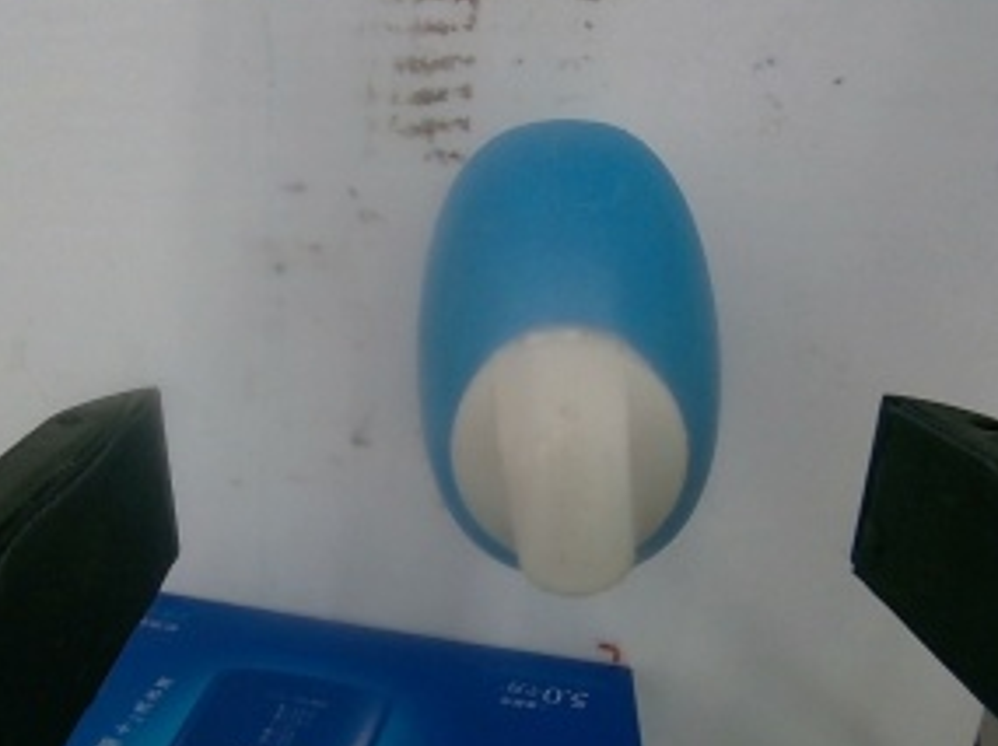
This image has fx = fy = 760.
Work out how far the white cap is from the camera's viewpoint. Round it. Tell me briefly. About 4 inches.
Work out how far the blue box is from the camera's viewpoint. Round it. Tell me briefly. About 11 inches.
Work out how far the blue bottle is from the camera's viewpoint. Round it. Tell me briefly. About 4 inches.
